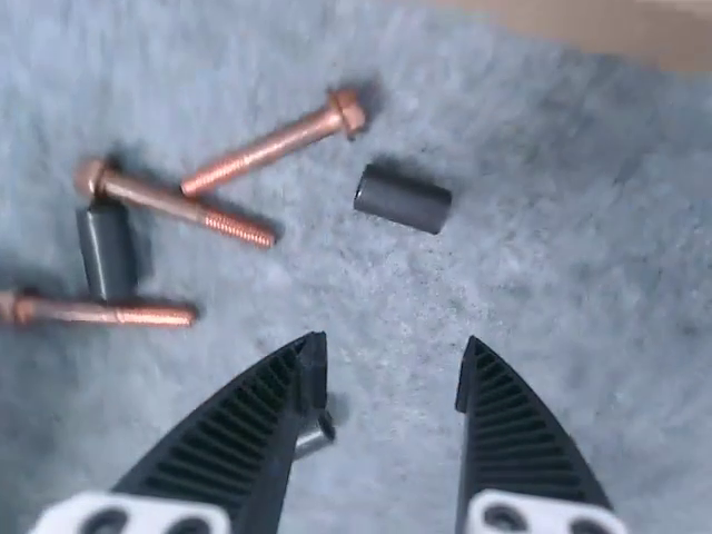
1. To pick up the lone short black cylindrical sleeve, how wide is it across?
I'd put it at 1.7 cm.
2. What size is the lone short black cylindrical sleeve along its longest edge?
About 3.5 cm.
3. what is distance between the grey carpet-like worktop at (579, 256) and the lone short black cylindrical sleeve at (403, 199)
approx 8.0 cm
